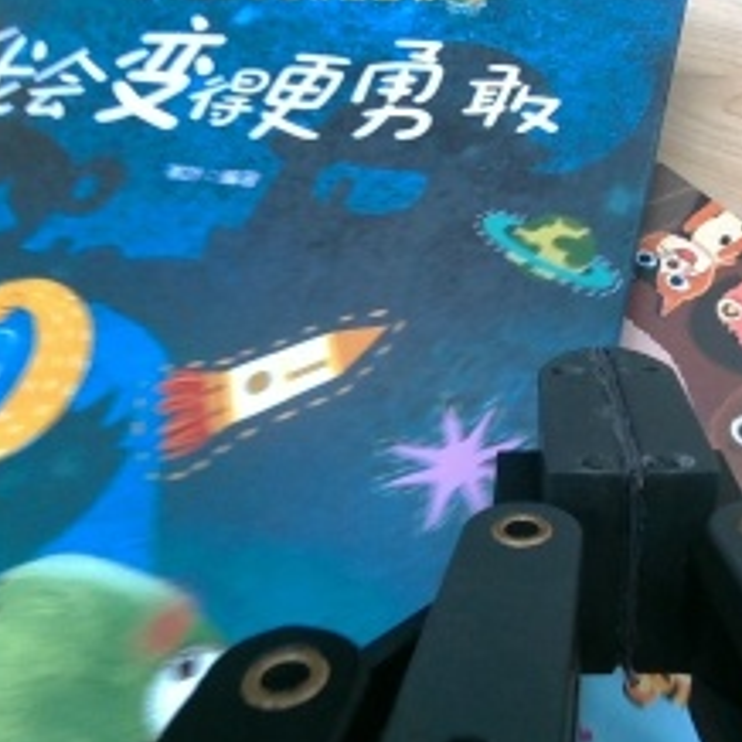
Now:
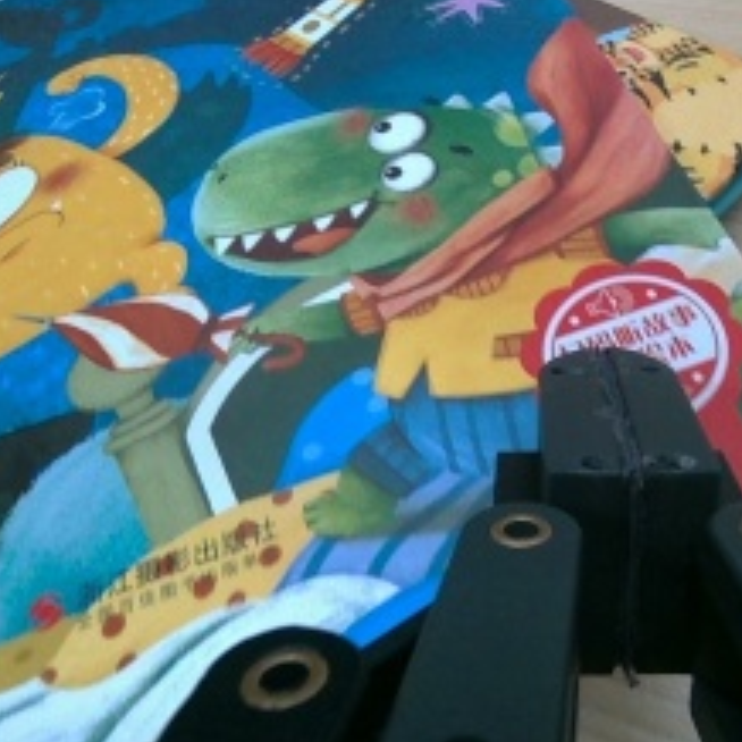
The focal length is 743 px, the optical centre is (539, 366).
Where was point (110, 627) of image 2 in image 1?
out of view
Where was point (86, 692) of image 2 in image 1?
out of view
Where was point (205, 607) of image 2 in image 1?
out of view
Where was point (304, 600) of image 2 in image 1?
out of view
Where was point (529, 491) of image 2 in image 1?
on the gripper
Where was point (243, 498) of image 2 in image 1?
out of view
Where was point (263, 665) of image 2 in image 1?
on the gripper
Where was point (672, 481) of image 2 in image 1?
on the gripper
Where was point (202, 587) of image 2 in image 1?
out of view
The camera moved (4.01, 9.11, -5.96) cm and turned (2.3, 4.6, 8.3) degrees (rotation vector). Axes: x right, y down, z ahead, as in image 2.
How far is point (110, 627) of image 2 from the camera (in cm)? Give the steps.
Match in image 1: out of view, so can't triangulate
Estimated depth ≈ 10.9 cm
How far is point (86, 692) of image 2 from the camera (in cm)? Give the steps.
Match in image 1: out of view, so can't triangulate
Estimated depth ≈ 10.5 cm
